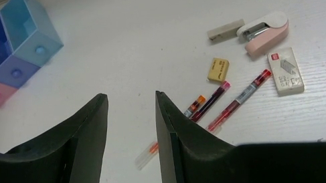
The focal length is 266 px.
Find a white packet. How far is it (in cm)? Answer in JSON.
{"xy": [286, 72], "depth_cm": 32.9}
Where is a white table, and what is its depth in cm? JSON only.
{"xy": [126, 2], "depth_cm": 53.1}
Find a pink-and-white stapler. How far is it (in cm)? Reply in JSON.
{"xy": [263, 31], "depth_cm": 35.6}
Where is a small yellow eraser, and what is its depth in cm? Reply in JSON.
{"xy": [217, 69], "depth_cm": 37.6}
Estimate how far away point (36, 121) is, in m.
0.530
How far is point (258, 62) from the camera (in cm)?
36.5
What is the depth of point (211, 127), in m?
0.358
